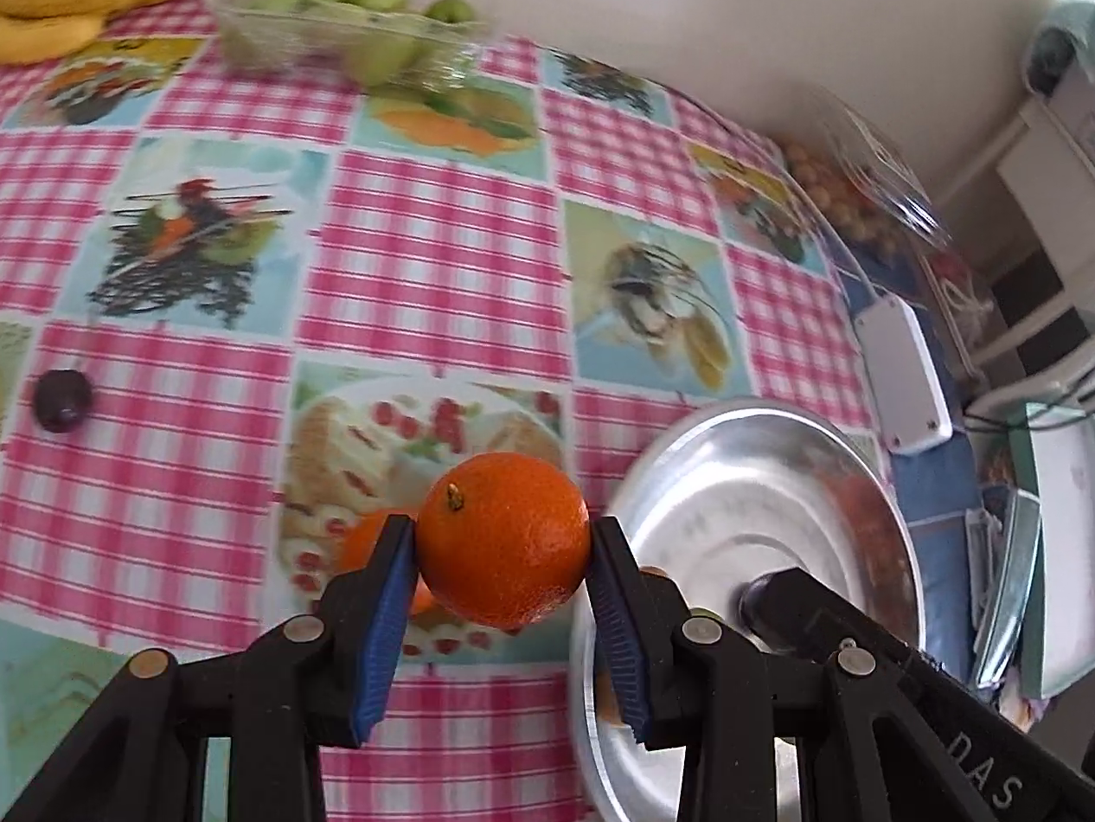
Input: If a sensor reports each object's distance from the lens in meters, which reading would be lower, the dark cherry @ (x=60, y=390) or the mandarin @ (x=502, y=538)?
Output: the mandarin
Input: If a zoomed-in crop is centered on the dark cherry @ (x=60, y=390) and I want it on the mandarin @ (x=502, y=538) instead, which way do I slide the crop, left or right?
Output: right
Input: Comparing closeness to the camera, which of these claims is accurate: the mandarin @ (x=502, y=538) is nearer or the dark cherry @ (x=60, y=390) is nearer?
Output: the mandarin is nearer
Input: Is a leftward move in the image the correct choice for getting from the mandarin @ (x=502, y=538) to the dark cherry @ (x=60, y=390)?
Output: yes
